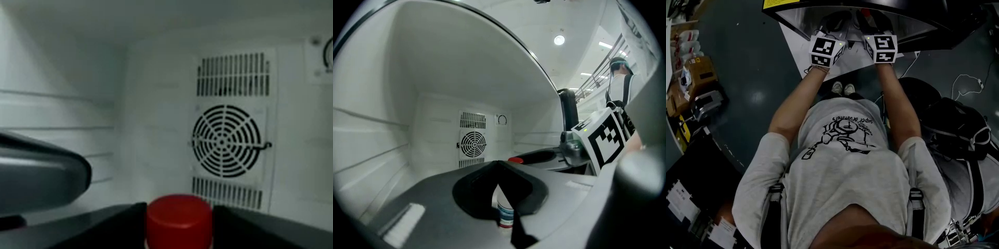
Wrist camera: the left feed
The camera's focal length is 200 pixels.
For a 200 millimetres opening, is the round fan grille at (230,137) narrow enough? Yes
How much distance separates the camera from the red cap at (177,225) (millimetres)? 81
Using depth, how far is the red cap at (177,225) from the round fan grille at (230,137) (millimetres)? 145
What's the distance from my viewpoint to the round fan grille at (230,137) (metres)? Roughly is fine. 0.21
